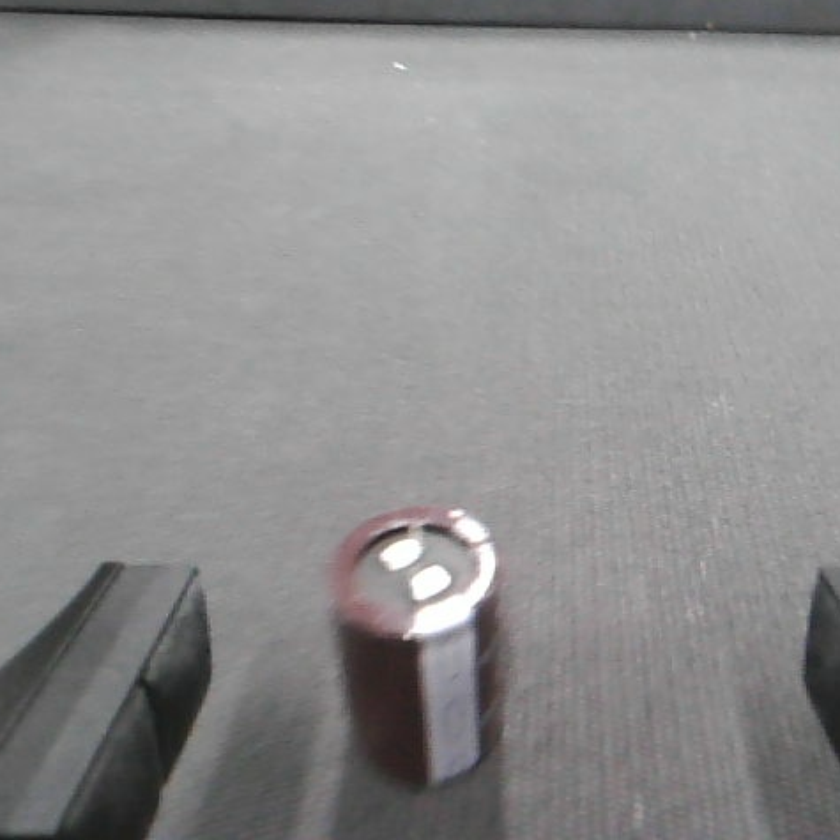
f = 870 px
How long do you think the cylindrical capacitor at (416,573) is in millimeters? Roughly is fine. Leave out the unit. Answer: 50
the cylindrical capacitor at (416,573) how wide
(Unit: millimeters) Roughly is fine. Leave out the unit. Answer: 26
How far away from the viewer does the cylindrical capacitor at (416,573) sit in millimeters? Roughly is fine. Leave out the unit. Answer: 145
